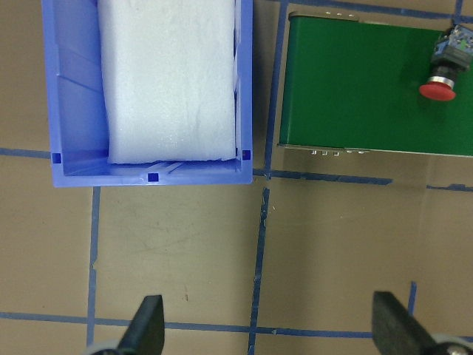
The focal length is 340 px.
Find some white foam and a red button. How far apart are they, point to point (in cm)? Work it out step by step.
White foam: pixel (168, 48), depth ≈ 42.8 cm
Red button: pixel (439, 92), depth ≈ 40.0 cm
Offset across the image ≈ 32.8 cm
Depth offset = 42.8 − 40.0 = 2.8 cm
Straight-line distance = √(offset across the image² + depth offset²) = √(32.8² + 2.8²) = 32.9 cm
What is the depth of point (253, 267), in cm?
50.0
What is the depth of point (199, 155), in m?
0.45
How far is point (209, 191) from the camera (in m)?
0.48
